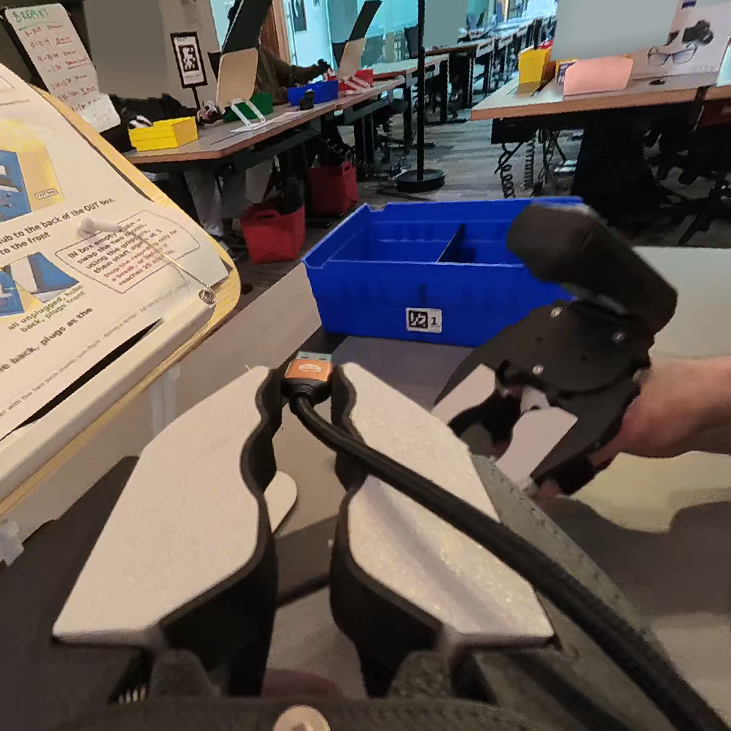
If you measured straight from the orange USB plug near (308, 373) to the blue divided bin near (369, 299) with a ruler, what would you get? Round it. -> The straight-line distance between the orange USB plug near (308, 373) and the blue divided bin near (369, 299) is 0.43 m.
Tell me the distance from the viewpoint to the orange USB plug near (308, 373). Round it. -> The distance from the camera to the orange USB plug near (308, 373) is 0.14 m.
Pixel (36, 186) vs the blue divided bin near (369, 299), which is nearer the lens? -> For pixel (36, 186) versus the blue divided bin near (369, 299), closer to the camera is pixel (36, 186).
